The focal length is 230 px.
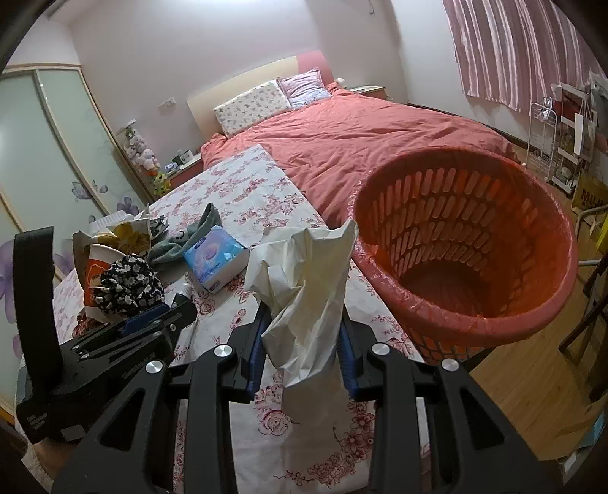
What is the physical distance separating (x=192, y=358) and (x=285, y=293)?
124mm

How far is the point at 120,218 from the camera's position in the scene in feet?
0.790

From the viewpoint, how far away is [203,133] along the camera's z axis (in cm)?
196.7

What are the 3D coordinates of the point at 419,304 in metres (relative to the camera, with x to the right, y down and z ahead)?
(0.080, 0.039, 0.146)

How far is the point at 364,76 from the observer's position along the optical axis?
7.086 ft

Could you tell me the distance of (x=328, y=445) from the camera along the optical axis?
93mm

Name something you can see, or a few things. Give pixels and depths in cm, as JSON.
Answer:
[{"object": "crumpled white paper", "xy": [304, 289], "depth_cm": 9.9}, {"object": "pink-red cover", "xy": [372, 137], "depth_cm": 97.2}, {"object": "red basket", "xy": [475, 323], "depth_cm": 12.0}]

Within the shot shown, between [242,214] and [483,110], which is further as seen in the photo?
[483,110]

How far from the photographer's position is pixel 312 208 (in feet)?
0.816

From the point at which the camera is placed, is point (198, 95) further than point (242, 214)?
Yes

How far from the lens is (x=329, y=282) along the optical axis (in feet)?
0.334

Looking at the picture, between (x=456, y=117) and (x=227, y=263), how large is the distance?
4.378ft

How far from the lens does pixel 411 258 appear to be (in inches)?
15.23

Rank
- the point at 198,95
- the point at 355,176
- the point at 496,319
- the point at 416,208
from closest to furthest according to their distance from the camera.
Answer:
the point at 496,319
the point at 416,208
the point at 355,176
the point at 198,95

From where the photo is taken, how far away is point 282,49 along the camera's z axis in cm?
175.6

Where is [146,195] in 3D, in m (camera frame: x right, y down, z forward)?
(-1.704, -0.561, 2.075)

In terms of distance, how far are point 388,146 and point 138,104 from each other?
237.2 centimetres

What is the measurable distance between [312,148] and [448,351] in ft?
3.557
